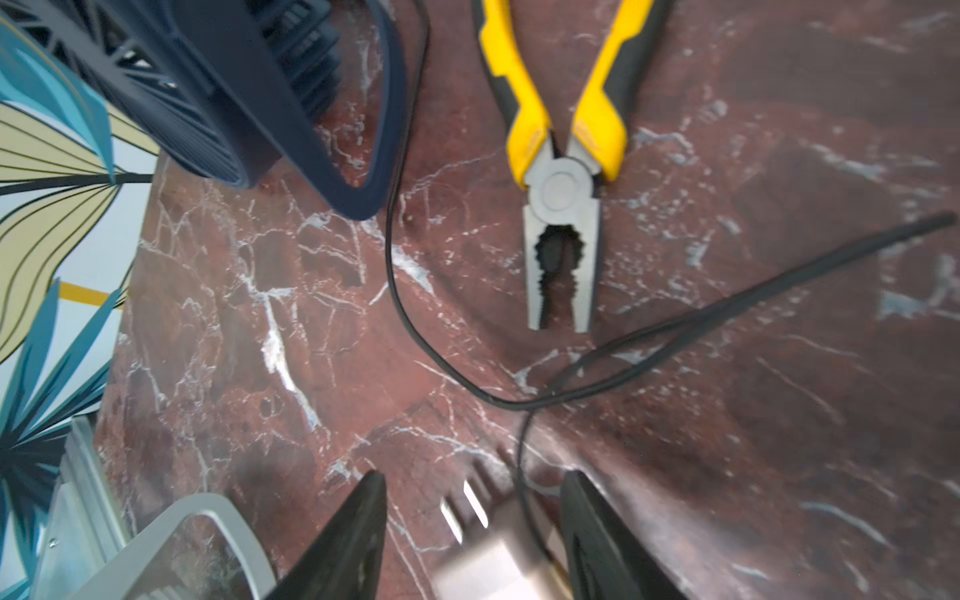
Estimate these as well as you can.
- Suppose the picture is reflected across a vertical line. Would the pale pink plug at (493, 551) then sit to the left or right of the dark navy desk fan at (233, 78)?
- left
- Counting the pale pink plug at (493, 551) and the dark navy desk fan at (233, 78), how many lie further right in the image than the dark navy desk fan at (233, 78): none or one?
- one
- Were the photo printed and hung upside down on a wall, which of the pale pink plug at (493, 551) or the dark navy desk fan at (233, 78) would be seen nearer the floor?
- the dark navy desk fan
